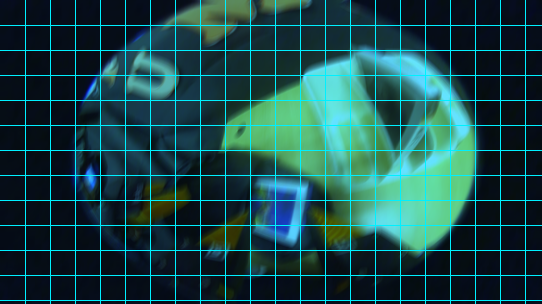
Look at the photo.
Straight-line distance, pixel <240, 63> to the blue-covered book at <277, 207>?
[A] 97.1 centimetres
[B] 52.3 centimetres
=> [B]
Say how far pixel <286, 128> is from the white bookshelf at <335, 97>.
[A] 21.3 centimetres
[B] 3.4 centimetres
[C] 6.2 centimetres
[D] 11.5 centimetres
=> [A]
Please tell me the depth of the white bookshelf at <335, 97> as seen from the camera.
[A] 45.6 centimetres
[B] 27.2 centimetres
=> [B]
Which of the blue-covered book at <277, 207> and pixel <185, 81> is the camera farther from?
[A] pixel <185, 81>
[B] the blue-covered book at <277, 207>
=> [A]
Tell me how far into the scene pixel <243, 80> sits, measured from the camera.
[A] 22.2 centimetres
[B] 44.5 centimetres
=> [B]
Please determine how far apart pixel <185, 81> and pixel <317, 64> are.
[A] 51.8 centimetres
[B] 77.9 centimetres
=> [A]
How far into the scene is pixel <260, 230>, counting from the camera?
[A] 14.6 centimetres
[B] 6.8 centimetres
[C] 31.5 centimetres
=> [C]
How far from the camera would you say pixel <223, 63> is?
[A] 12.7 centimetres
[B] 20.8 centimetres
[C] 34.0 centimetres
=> [C]
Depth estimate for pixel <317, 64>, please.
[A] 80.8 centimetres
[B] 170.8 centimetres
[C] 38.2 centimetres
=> [C]
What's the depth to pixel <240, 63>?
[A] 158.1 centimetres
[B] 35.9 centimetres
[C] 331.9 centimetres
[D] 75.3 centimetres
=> [B]
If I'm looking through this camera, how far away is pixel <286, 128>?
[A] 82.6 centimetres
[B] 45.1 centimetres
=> [B]
